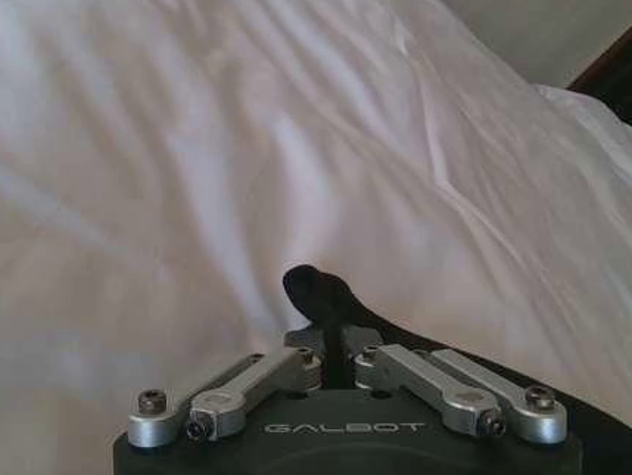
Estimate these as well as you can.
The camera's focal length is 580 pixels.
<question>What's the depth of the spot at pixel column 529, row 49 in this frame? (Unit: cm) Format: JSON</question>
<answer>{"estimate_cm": 353.4}</answer>
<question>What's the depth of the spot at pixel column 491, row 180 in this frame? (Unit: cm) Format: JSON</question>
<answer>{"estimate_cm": 54.2}</answer>
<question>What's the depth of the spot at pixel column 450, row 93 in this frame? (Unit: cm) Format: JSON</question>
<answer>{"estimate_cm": 67.9}</answer>
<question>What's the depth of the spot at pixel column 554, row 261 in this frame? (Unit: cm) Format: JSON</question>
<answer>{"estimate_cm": 51.8}</answer>
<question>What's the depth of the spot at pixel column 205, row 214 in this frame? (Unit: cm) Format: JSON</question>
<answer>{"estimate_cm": 22.9}</answer>
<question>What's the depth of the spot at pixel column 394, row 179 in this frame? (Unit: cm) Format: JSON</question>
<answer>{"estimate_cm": 34.7}</answer>
